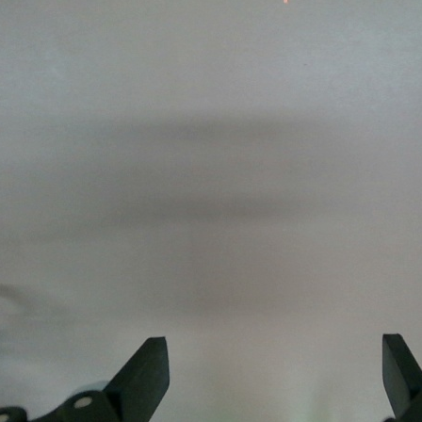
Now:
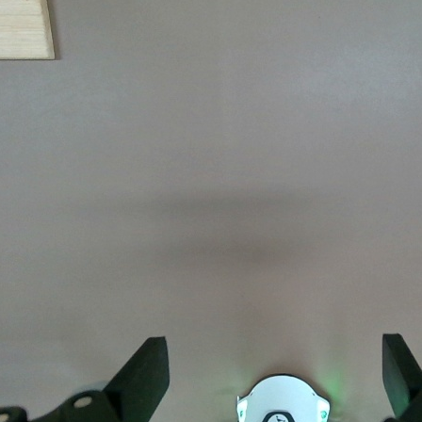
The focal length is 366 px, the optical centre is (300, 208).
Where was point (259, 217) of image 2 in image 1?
[229, 293]
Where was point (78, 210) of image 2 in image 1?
[15, 280]
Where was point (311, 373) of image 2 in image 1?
out of view
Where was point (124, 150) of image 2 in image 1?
[66, 215]
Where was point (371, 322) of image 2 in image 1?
[355, 403]
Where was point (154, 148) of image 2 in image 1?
[102, 214]
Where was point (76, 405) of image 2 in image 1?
on the gripper
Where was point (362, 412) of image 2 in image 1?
out of view
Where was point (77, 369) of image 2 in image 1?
out of view
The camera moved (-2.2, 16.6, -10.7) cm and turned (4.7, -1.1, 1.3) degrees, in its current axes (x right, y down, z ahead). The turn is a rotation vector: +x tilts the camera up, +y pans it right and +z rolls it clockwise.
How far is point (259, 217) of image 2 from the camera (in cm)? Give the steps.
In image 1: (229, 293)
Lens distortion: small
Corrected for the turn = (229, 293) rotated by (-4.7, 1.1, -1.3) degrees = (237, 327)
Parallax in y = 327 - 217 = 110 px
Pixels from centre = 327 - 208 = 119 px
Depth = (focal length · move down - pixels from centre · move ahead) / parallax = (366 · 16.6 - 119 · (-10.7)) / 110 = (6075.6 - (-1273.3)) / 110 = 7348.9 / 110 = 66.8 cm
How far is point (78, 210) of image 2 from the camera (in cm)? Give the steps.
In image 1: (15, 280)
Lens distortion: small
Corrected for the turn = (15, 280) rotated by (-4.7, 1.1, -1.3) degrees = (23, 317)
Parallax in y = 317 - 210 = 107 px
Pixels from centre = 317 - 208 = 109 px
Depth = (focal length · move down - pixels from centre · move ahead) / parallax = (366 · 16.6 - 109 · (-10.7)) / 107 = (6075.6 - (-1166.3)) / 107 = 7241.9 / 107 = 67.7 cm
